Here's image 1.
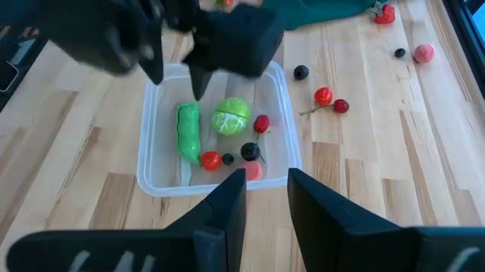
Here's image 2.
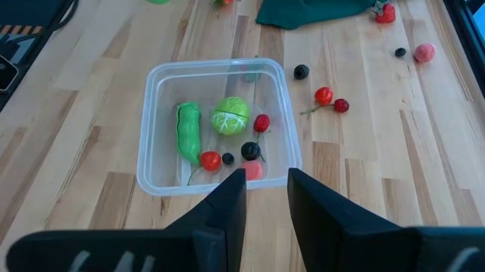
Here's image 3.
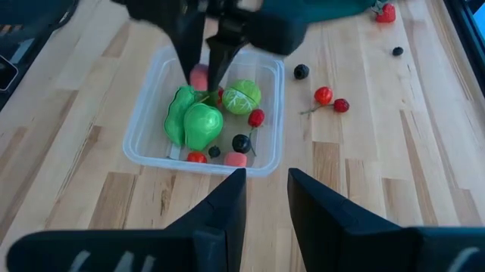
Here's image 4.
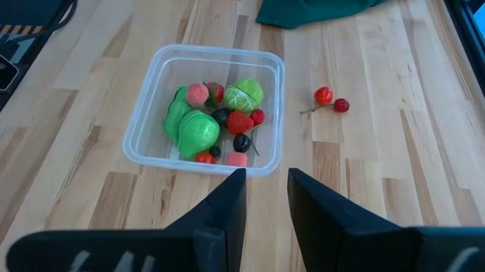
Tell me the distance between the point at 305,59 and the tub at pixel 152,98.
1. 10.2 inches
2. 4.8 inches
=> 1. 10.2 inches
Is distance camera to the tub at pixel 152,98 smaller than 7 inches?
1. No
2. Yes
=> 1. No
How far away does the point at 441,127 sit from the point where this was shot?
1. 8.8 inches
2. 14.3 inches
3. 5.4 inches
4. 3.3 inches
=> 2. 14.3 inches
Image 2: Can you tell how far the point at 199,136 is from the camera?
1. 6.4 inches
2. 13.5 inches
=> 2. 13.5 inches
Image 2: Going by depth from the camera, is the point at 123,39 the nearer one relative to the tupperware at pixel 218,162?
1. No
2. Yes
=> 1. No
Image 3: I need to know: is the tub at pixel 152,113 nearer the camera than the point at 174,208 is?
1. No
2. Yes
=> 1. No
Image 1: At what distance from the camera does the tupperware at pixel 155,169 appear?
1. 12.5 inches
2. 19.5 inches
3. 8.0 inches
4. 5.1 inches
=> 1. 12.5 inches
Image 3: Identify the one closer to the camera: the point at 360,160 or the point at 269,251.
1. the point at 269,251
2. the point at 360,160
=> 1. the point at 269,251
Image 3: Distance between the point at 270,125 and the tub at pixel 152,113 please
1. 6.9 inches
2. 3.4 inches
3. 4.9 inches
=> 1. 6.9 inches
